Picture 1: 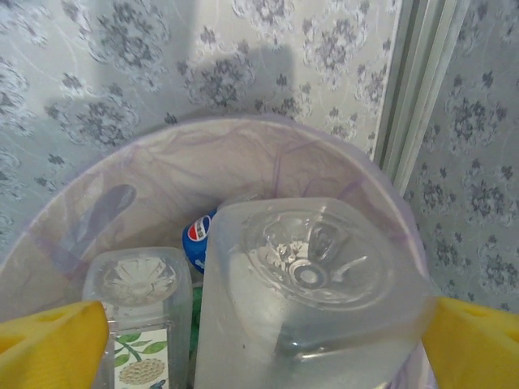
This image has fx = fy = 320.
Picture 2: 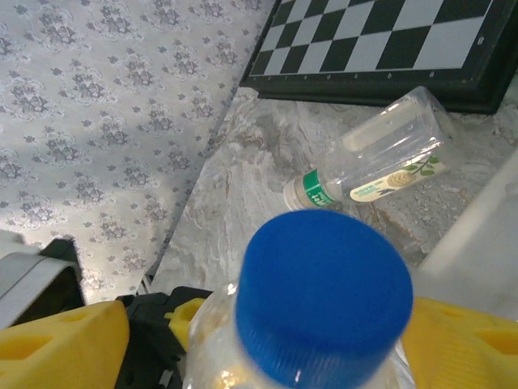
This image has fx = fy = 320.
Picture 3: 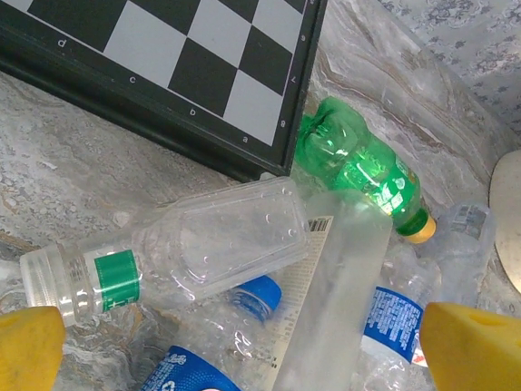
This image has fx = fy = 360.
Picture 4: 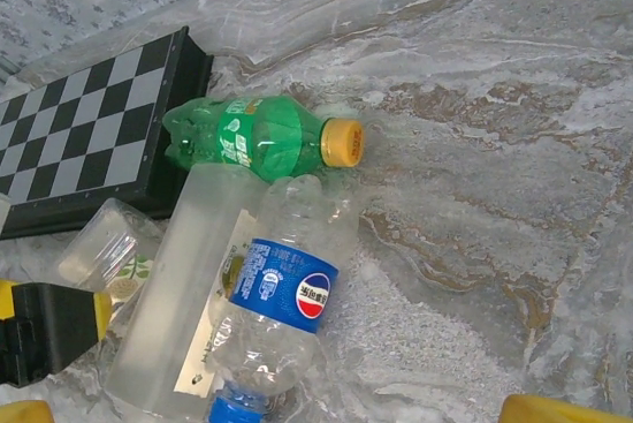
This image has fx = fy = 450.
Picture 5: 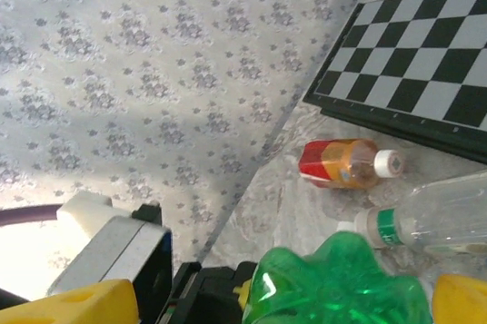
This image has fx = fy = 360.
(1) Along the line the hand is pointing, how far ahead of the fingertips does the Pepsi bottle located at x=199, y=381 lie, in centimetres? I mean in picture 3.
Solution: 5.3
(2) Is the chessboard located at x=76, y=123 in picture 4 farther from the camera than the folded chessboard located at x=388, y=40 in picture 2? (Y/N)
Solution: Y
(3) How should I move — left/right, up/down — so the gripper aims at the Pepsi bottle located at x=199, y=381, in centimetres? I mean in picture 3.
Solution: left 2.0 and down 9.5
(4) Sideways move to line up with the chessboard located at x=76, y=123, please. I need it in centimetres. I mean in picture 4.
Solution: left 20.1
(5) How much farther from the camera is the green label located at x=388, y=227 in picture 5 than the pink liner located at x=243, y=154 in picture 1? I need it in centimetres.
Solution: 5.1
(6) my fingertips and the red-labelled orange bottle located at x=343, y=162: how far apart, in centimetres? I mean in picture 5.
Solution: 31.8
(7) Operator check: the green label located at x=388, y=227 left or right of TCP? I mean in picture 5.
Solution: right
